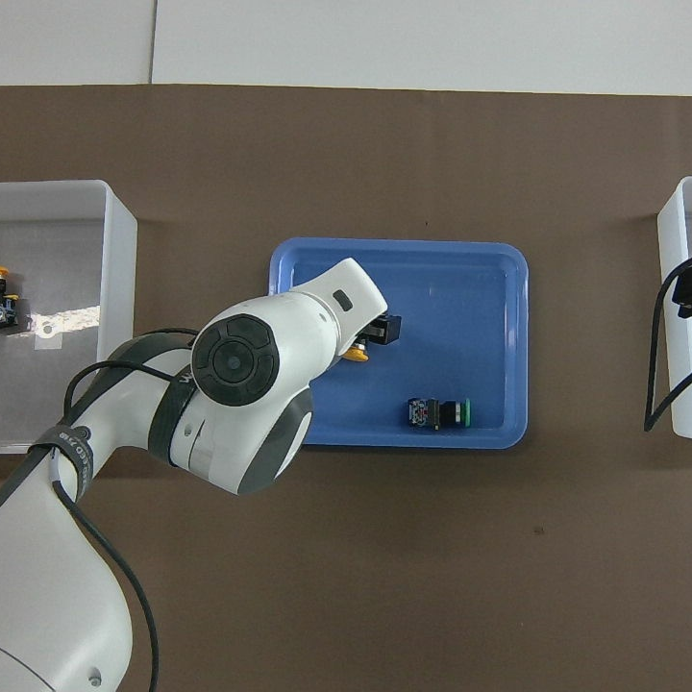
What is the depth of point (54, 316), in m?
0.874
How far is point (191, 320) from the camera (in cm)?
88.5
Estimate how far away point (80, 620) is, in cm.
39.3
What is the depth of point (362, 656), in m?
0.825
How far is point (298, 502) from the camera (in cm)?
85.2
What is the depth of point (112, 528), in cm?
83.3
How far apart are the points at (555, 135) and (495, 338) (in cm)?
30.3
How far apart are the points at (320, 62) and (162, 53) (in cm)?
22.4
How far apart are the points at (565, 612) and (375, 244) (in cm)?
53.6
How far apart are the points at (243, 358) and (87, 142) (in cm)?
60.2
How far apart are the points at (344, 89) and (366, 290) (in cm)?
42.4
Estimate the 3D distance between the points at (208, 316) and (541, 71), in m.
0.580
